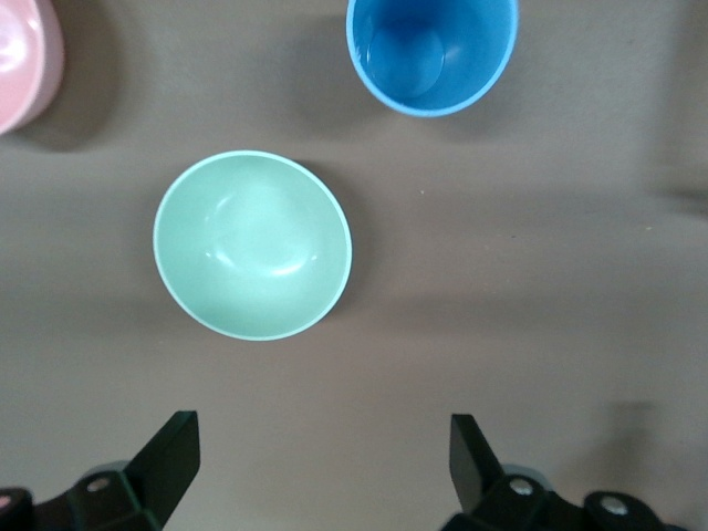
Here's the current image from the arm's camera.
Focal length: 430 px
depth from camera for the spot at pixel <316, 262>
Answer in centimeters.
33.5
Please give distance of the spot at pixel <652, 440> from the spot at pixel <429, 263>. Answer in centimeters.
29.1
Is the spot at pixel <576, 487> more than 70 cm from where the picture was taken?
no
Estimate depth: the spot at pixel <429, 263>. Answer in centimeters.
35.4
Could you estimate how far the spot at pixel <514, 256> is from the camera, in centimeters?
35.3
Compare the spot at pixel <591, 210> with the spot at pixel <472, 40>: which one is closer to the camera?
spot at pixel <472, 40>
